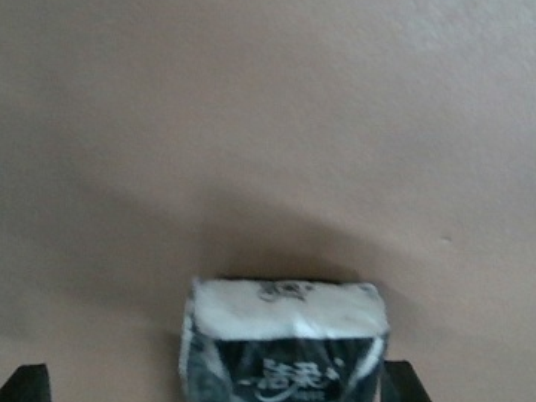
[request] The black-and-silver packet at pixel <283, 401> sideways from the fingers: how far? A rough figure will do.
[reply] Best guess: 2 centimetres to the right.
